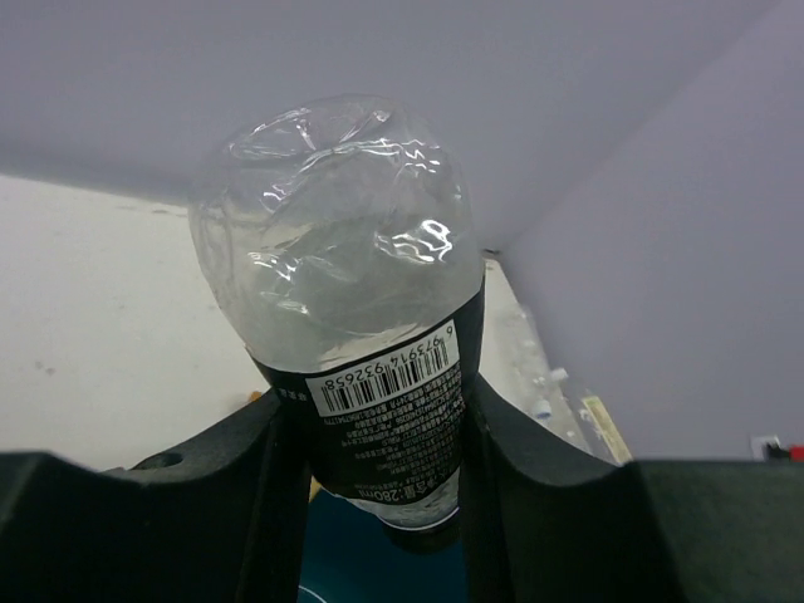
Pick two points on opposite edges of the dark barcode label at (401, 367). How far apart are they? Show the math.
Physical size ≈ 3.2 cm
Opposite edges: (315, 402), (456, 345)
Size in pixels = √((456 - 315)² + (402 - 345)²) = 152 px
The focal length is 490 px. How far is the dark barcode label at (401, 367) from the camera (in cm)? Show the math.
Depth = focal length · physical size / size in pixels = 490 · 3.2 / 152 = 10.3 cm
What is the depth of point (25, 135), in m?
0.540
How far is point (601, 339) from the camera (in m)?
0.925
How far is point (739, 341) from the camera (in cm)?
75.3
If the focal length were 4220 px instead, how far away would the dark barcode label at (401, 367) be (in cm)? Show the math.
Depth = focal length · physical size / size in pixels = 4220 · 3.2 / 152 = 88.8 cm
